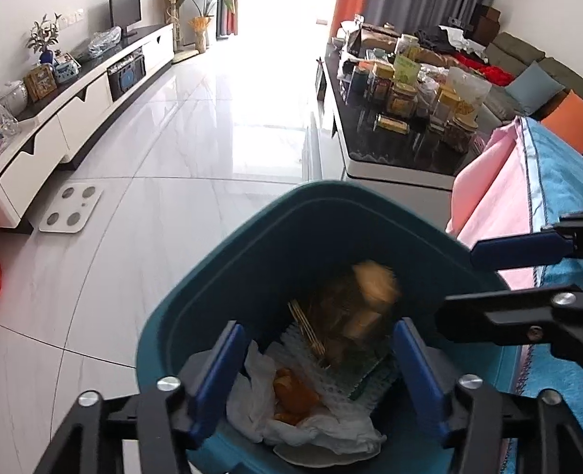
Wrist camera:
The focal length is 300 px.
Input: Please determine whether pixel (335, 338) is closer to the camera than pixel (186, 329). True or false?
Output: false
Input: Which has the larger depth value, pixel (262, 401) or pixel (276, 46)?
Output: pixel (276, 46)
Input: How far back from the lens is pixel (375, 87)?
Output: roughly 877 mm
